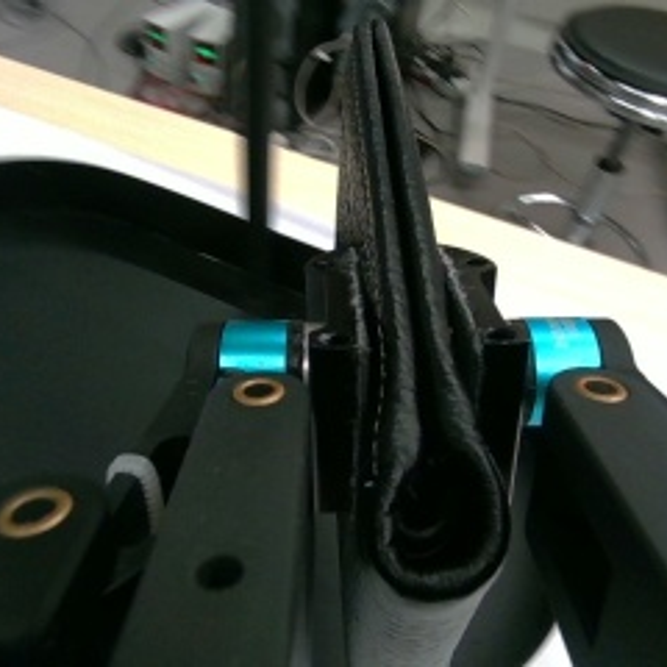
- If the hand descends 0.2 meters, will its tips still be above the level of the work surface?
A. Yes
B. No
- B. No
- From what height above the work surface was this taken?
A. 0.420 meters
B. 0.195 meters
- B. 0.195 meters
